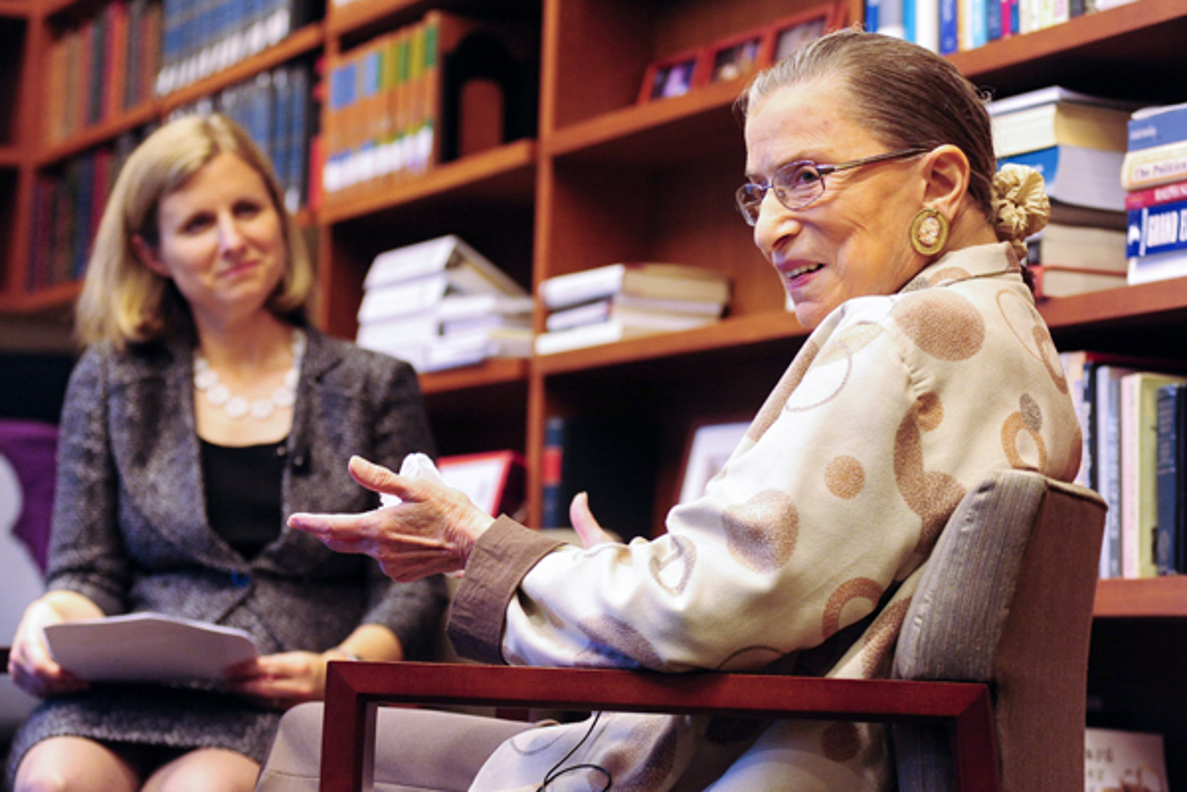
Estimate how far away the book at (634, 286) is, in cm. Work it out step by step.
Edge pixels: (538, 288), (728, 282)
Real span ~ 23.3 cm
Apparent span = sqrt((728 - 538)**2 + (288 - 282)**2) = 190 px
Focal length ~ 2830 px
Distance from the camera = focal length * real span / apparent span = 2830 * 23.3 / 190 = 347.0 cm
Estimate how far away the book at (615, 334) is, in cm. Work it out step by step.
Edge pixels: (534, 352), (717, 319)
Real span ~ 22.6 cm
Apparent span = sqrt((717 - 534)**2 + (352 - 319)**2) = 186 px
Distance from the camera = focal length * real span / apparent span = 2830 * 22.6 / 186 = 343.9 cm
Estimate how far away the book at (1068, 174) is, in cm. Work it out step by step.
Edge pixels: (997, 163), (1120, 183)
Real span ~ 13.1 cm
Apparent span = sqrt((1120 - 997)**2 + (183 - 163)**2) = 125 px
Distance from the camera = focal length * real span / apparent span = 2830 * 13.1 / 125 = 296.6 cm
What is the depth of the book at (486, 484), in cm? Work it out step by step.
Edge pixels: (438, 471), (526, 471)
Real span ~ 11.2 cm
Apparent span = 526 - 438 = 88 px
Distance from the camera = focal length * real span / apparent span = 2830 * 11.2 / 88 = 360.2 cm
